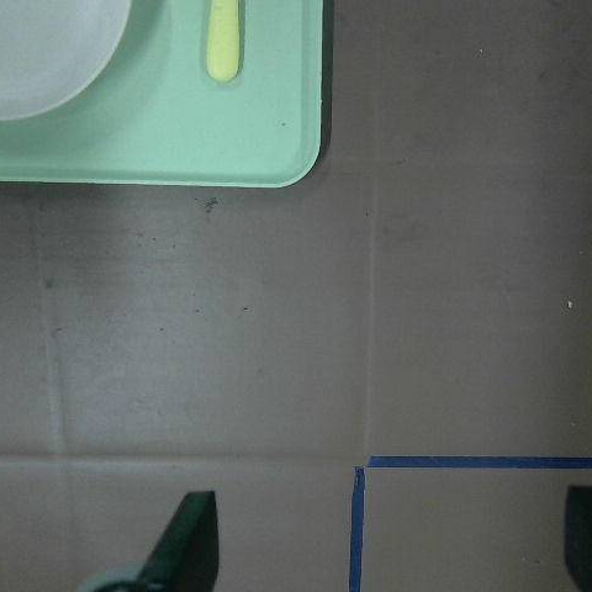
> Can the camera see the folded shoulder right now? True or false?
false
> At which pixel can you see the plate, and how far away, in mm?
[22, 63], 400 mm
